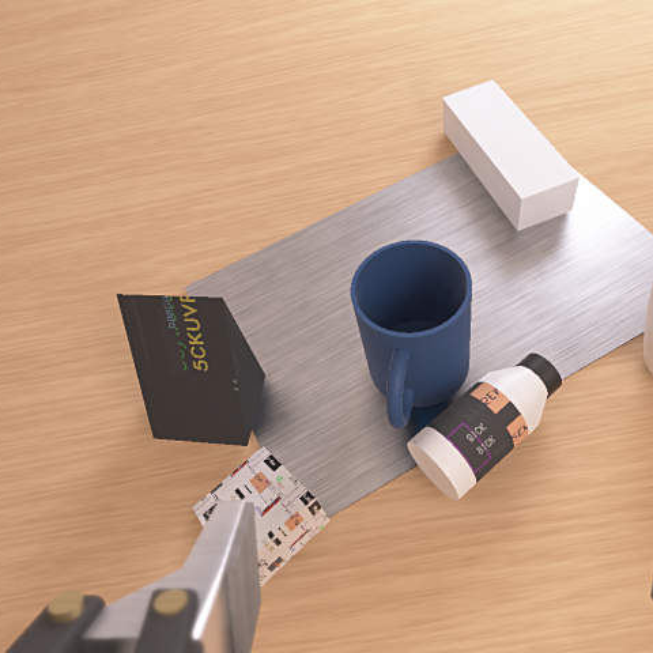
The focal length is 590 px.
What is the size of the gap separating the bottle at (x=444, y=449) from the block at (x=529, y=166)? ~5in.
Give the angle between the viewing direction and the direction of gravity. ~35°.
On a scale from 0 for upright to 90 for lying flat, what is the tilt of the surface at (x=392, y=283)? ~0°.
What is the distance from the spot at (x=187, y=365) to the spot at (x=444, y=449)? ~7in.
